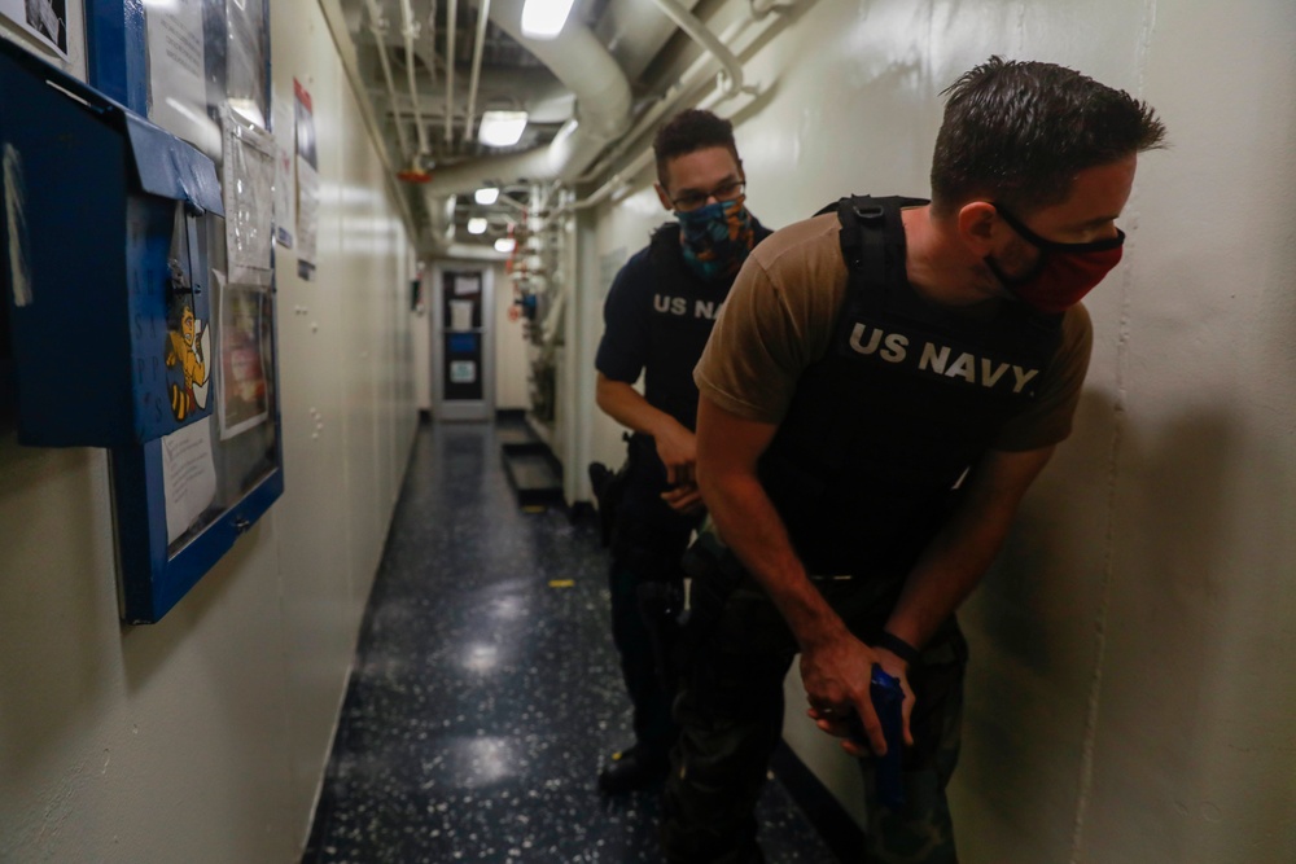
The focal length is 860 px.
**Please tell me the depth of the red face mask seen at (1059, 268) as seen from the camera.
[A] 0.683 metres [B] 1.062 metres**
B

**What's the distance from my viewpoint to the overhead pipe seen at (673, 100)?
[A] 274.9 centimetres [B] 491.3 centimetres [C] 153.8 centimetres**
A

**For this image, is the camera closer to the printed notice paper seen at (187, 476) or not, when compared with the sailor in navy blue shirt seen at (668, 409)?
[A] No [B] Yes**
B

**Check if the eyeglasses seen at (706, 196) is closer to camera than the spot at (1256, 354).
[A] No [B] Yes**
A

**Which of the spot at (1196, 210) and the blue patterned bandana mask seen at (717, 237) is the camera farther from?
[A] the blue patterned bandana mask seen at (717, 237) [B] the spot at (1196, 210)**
A

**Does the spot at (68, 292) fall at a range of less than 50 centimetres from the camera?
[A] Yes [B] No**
B

